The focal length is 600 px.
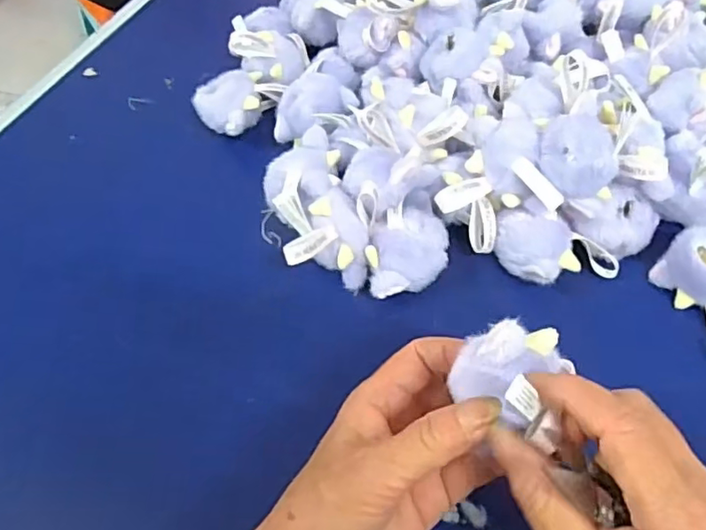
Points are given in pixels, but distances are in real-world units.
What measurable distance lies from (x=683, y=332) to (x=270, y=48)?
0.38 m

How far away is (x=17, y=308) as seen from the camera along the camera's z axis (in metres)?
0.43

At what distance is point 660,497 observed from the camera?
202 millimetres

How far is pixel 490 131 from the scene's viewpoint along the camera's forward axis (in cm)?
38.3

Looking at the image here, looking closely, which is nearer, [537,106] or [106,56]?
[537,106]

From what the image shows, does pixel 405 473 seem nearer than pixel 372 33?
Yes

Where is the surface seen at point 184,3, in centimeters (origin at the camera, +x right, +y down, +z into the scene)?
(-18.6, -28.9, 64.7)

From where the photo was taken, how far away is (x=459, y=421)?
249 mm

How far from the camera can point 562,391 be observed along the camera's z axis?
0.23 m

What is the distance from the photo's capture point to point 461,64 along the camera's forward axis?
0.43 meters

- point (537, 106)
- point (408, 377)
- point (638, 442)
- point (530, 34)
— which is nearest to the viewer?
point (638, 442)

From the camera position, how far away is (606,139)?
36.0cm

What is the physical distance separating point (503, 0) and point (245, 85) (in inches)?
8.65

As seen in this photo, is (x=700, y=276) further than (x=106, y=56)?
No

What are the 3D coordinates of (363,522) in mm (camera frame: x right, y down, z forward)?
(5, 101, 246)

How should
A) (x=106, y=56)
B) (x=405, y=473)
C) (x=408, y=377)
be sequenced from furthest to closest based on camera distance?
(x=106, y=56) → (x=408, y=377) → (x=405, y=473)

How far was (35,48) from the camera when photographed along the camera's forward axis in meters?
1.61

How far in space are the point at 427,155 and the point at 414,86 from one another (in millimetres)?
85

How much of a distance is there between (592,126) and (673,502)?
236 millimetres

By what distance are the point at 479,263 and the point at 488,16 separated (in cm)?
20.1

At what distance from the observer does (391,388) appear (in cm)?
28.7

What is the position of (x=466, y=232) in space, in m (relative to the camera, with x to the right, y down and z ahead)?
(0.078, -0.023, 0.404)

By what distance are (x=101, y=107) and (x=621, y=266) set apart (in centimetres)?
45.6
